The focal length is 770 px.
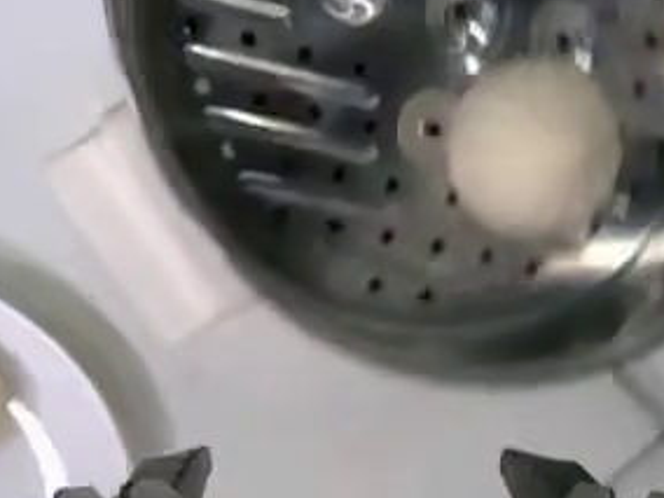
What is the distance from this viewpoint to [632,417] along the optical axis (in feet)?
1.810

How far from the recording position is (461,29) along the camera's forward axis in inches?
13.62

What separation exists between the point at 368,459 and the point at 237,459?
3.49 inches

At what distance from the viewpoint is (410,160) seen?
349mm

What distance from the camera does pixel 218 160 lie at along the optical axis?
0.328 metres

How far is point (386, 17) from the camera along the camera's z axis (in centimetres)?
34.0

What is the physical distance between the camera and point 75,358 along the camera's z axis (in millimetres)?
467

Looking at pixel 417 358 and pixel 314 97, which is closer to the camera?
pixel 417 358

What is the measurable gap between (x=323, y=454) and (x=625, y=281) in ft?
0.814

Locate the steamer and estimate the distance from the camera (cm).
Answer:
[270,64], 33.2 cm

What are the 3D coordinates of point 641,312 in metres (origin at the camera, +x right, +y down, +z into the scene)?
(0.127, 0.026, 0.314)

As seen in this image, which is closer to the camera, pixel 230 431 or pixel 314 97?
pixel 314 97

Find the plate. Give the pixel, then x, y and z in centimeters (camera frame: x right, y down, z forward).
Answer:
(92,398), at (-14.2, 8.9, 44.7)

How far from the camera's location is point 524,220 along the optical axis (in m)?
0.333

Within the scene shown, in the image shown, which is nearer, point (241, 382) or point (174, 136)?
point (174, 136)

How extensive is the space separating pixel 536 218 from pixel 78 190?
0.188 metres

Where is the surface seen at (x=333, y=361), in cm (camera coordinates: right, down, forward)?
(0.0, 7.4, 50.3)

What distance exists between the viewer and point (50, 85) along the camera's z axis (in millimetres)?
449

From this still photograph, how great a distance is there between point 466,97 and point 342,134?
0.056m
